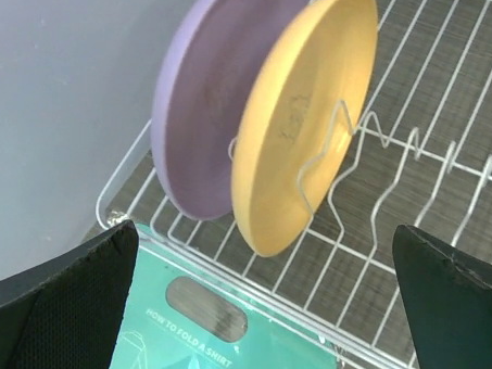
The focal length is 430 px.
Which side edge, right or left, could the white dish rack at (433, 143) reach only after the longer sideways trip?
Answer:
left
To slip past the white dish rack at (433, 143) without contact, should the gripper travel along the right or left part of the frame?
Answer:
left
